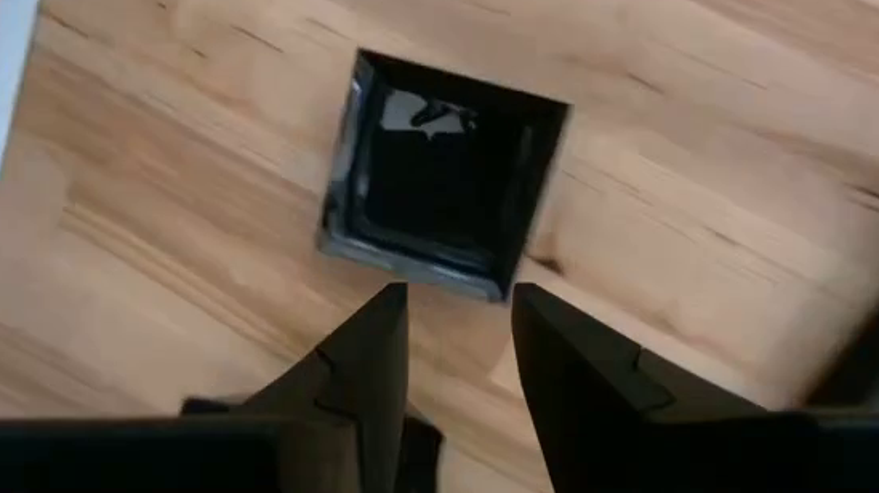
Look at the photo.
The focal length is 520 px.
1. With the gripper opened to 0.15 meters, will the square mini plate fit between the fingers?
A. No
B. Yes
B. Yes
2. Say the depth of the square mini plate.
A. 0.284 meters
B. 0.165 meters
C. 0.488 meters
B. 0.165 meters
